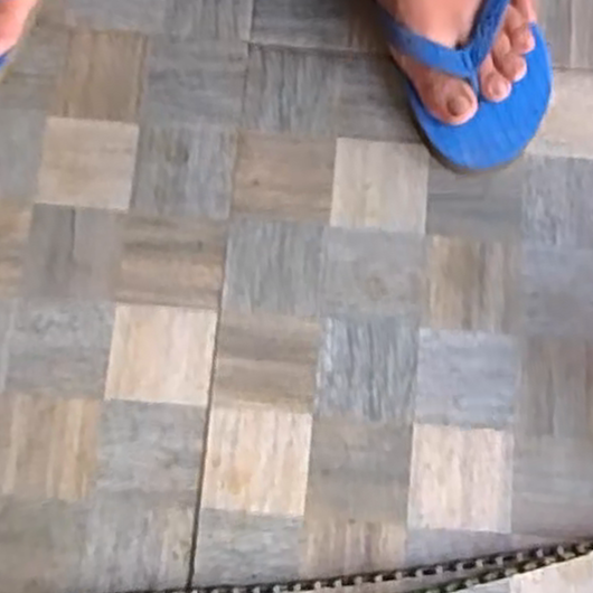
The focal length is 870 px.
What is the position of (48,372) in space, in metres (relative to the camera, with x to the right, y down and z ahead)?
(-0.163, 0.050, 0.570)

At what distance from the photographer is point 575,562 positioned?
1.752 ft

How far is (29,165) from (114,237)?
0.082 m

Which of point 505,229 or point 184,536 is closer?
point 184,536

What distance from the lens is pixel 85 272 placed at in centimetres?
58.8

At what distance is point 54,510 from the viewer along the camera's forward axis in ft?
1.791

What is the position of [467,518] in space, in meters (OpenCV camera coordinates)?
(0.108, 0.142, 0.544)

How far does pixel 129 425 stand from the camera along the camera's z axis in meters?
0.562

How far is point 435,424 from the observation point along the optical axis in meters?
0.558

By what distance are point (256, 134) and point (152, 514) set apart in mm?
270

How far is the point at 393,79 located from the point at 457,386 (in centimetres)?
22.4

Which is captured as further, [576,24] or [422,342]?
[576,24]

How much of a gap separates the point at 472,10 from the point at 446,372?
24.4cm

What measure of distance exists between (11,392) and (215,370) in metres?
0.134

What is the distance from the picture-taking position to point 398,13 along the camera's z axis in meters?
0.584

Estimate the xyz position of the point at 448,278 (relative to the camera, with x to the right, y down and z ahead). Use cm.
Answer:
(10.3, -1.2, 58.7)

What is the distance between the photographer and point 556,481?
547mm

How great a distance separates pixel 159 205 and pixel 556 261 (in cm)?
27.4

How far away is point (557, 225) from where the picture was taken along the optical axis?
0.597 meters

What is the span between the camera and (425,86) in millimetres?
591
